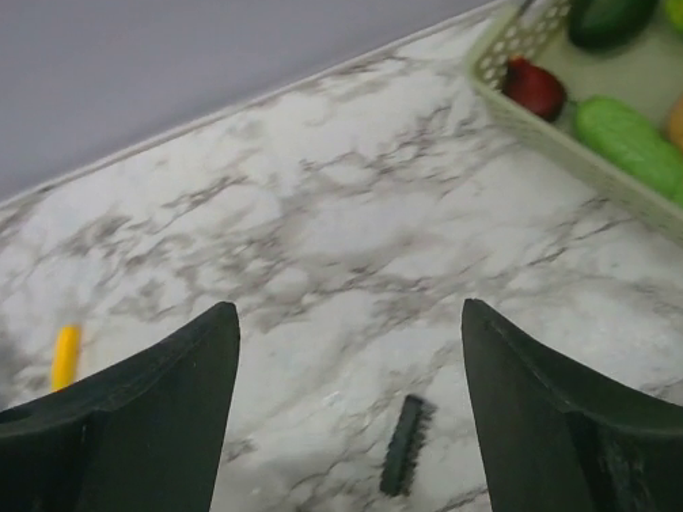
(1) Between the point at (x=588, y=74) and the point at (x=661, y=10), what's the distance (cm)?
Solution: Around 7.5 cm, point to point.
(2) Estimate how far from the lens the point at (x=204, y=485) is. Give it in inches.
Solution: Around 4.7 in.
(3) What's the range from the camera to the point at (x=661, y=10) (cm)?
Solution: Roughly 40.6 cm from the viewpoint.
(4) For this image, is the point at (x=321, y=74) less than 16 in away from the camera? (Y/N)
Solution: N
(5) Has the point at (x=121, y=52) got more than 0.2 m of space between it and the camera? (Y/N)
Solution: Y
